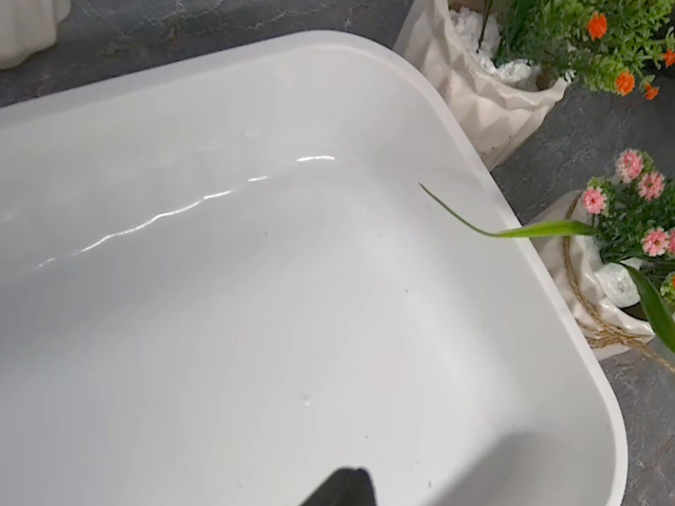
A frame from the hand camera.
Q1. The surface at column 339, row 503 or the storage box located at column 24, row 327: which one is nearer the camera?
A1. the surface at column 339, row 503

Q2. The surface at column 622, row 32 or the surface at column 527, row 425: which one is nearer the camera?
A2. the surface at column 622, row 32

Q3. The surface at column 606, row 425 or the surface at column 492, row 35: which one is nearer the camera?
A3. the surface at column 606, row 425

